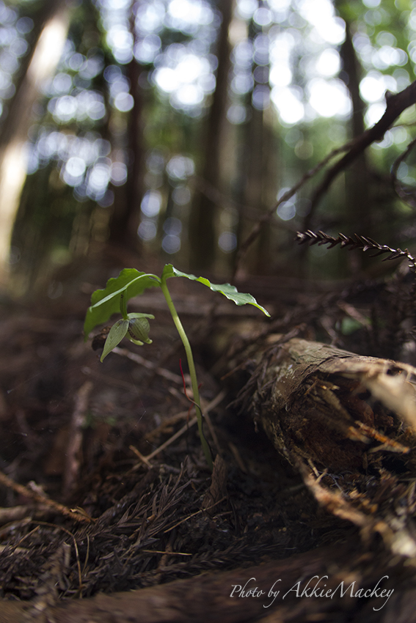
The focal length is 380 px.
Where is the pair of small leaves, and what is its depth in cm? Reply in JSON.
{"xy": [139, 284], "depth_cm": 16.9}
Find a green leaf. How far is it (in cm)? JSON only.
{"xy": [216, 287], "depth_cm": 15.1}
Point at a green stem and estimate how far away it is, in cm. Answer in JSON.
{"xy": [190, 366], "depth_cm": 15.0}
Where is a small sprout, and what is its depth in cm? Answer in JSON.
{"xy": [141, 322], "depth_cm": 15.7}
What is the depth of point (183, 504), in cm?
14.8
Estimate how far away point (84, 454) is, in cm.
20.6
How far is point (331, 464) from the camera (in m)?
0.14
